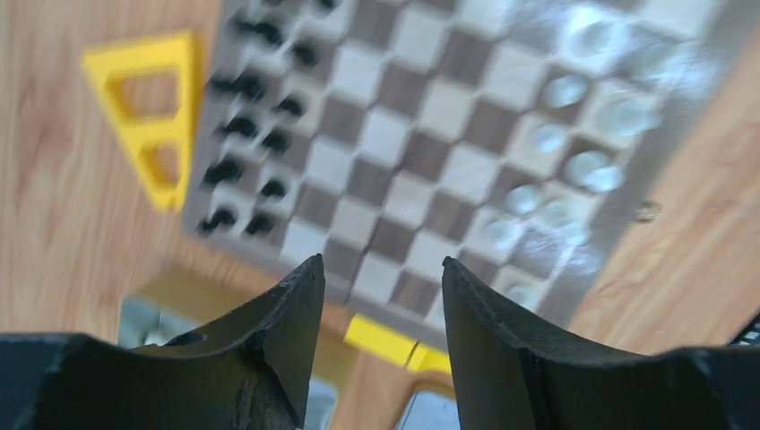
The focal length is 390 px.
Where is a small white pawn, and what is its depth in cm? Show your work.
Location: (592, 174)
Edge pixels: (567, 161), (622, 180)
Size in the image = √((622 - 567)² + (180 - 161)²) = 58 px
Actual size ≈ 3.4 cm
Depth = focal length · actual size / size in the image = 390 · 3.4 / 58 = 22.9 cm
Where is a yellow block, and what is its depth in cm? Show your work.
Location: (370, 336)
Edge pixels: (348, 327), (411, 354)
Size in the image = √((411 - 348)² + (354 - 327)²) = 69 px
Actual size ≈ 5.1 cm
Depth = focal length · actual size / size in the image = 390 · 5.1 / 69 = 28.8 cm
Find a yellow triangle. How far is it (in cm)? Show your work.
Location: (133, 58)
Edge pixels: (137, 40), (167, 210)
Size in the image = √((167 - 137)² + (210 - 40)²) = 173 px
Actual size ≈ 12.6 cm
Depth = focal length · actual size / size in the image = 390 · 12.6 / 173 = 28.4 cm
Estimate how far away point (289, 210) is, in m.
0.274
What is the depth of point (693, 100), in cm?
20.5
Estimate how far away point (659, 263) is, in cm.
25.6
